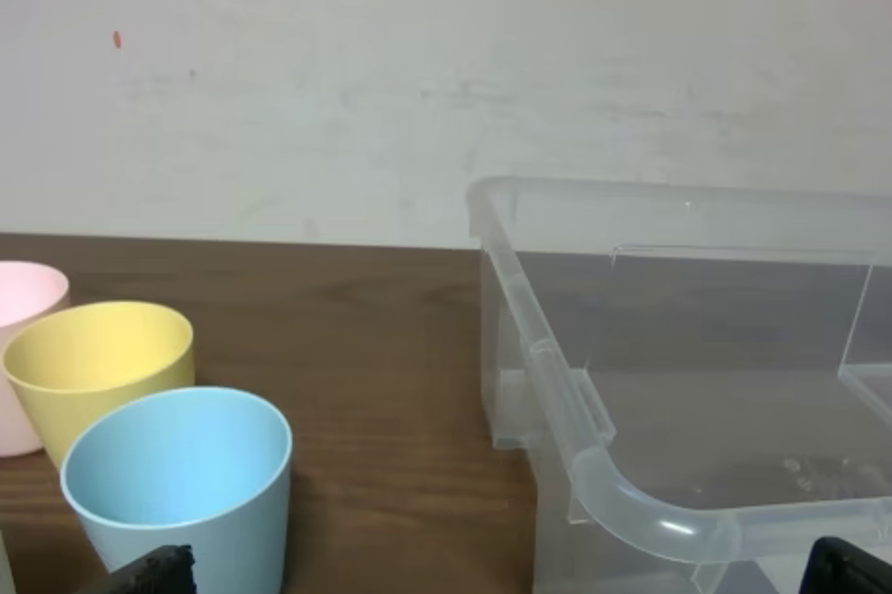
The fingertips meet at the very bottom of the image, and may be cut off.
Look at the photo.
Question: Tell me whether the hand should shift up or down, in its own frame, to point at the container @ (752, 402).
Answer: down

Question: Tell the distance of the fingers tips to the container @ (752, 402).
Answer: 38.3 cm

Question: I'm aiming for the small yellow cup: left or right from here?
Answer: left

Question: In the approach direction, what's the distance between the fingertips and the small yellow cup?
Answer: 20.8 cm

